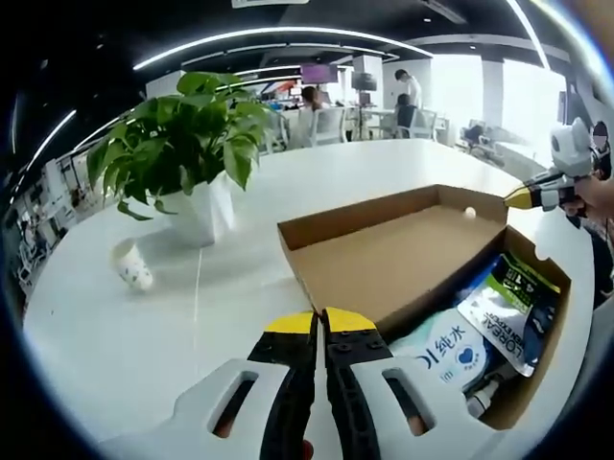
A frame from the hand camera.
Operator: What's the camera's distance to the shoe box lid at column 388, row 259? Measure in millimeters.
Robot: 205
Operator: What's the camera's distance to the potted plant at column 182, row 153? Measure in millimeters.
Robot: 237
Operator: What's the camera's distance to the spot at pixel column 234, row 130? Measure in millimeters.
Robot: 331
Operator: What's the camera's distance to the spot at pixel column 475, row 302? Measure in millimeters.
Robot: 145
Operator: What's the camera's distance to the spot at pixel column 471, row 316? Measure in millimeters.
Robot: 133
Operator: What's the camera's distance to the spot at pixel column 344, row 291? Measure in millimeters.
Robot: 173
